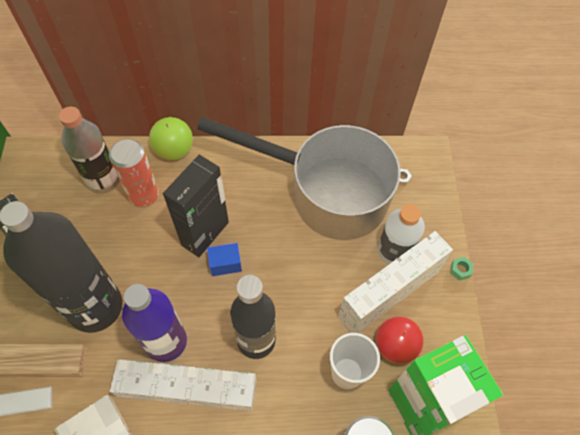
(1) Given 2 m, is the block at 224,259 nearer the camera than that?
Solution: yep
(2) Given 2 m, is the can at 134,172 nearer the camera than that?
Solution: yep
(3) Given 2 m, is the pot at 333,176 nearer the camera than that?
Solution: yep
